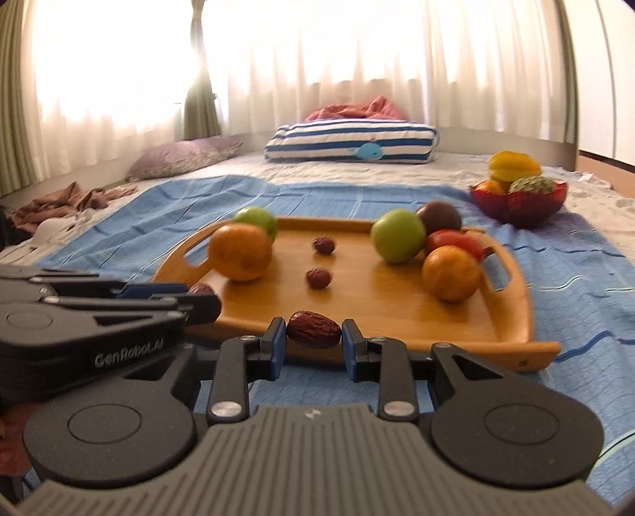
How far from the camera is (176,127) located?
155.3 centimetres

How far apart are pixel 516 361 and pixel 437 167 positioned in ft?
3.11

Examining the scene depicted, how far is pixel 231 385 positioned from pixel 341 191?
0.58 metres

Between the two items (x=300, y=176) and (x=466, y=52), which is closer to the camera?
(x=300, y=176)

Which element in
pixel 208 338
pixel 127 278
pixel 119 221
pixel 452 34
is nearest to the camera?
pixel 208 338

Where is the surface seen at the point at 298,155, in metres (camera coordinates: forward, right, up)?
(1.176, -0.064, 0.400)

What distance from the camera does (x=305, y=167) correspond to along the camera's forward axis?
1.04 meters

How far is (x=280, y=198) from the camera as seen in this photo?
59.6cm

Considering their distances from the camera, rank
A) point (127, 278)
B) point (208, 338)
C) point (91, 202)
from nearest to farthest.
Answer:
point (208, 338)
point (127, 278)
point (91, 202)

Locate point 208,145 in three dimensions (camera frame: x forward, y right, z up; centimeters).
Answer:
(150.6, -58.7, 60.2)

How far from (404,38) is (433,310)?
1.65m

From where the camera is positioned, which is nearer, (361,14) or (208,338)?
(208,338)

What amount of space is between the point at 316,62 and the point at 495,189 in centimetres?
142.8

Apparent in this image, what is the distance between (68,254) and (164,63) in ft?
4.94

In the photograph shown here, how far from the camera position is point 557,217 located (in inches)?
17.53

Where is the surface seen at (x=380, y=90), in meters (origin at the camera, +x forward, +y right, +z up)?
(1.455, 0.370, 0.911)

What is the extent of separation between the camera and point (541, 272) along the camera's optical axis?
11.19 inches

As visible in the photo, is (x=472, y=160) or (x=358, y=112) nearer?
(x=472, y=160)

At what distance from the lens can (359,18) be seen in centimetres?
127.2

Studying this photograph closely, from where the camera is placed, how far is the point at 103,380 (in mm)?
58

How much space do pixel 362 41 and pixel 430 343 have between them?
1.72m

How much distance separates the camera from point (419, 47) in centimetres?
125.5

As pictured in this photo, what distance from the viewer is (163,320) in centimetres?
9.9
